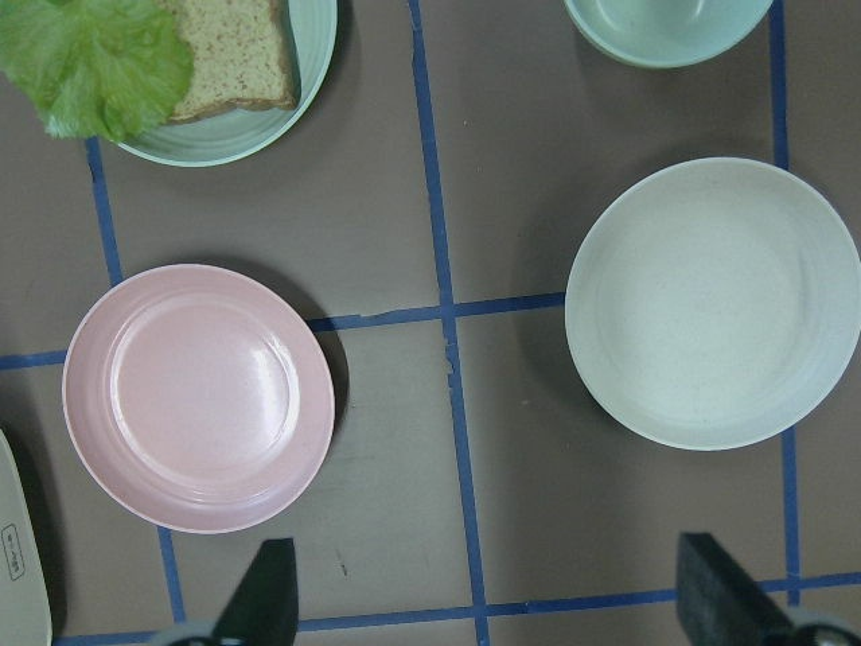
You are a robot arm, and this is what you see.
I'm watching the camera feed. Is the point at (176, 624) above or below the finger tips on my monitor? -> In the picture, the point at (176, 624) is below the finger tips.
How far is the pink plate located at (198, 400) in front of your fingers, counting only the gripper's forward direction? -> Looks like 31.6 cm.
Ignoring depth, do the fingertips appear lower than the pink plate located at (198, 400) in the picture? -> Yes.
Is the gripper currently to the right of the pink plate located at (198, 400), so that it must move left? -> yes
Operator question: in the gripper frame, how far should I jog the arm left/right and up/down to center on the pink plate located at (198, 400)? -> It's 19.4 cm left and 3.4 cm down in the gripper's frame.
